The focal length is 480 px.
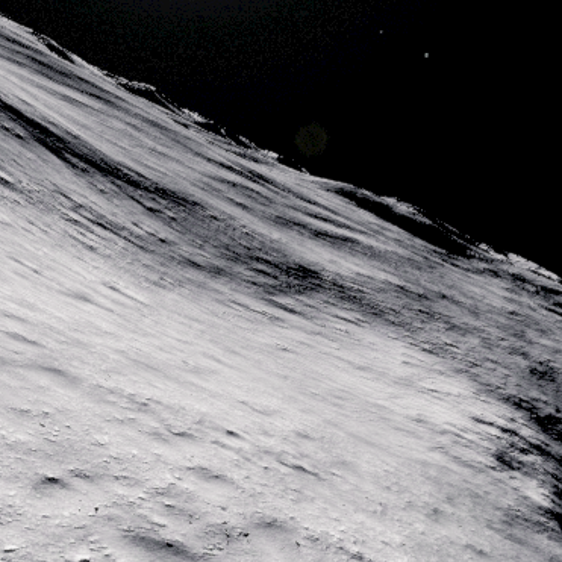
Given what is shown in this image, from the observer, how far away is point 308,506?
25.7ft

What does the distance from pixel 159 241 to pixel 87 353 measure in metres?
22.2

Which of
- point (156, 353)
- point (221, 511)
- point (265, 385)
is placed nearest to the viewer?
point (221, 511)

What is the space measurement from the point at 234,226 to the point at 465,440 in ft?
105

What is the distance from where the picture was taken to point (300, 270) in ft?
141

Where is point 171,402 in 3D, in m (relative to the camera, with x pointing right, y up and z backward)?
(-1.92, -2.16, -9.48)

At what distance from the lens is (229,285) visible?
29666 millimetres

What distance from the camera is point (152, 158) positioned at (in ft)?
196

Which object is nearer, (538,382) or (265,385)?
(265,385)

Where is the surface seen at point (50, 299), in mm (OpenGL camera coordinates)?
(-5406, -358, -12522)

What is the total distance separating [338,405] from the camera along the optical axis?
52.5ft

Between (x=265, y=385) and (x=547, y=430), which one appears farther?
(x=547, y=430)

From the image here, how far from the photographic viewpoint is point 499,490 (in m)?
14.9

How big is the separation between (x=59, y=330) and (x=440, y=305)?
52911 mm

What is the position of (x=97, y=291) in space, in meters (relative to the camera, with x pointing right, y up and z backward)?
(-5.48, -0.24, -15.78)

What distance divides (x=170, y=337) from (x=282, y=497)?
305 inches

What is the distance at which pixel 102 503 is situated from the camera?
18.3 ft

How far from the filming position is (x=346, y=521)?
795 centimetres

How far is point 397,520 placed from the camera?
9013 millimetres

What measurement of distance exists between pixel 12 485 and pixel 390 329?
33.5 metres

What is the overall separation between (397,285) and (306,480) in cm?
5235

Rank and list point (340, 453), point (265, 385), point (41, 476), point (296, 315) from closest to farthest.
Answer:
1. point (41, 476)
2. point (340, 453)
3. point (265, 385)
4. point (296, 315)
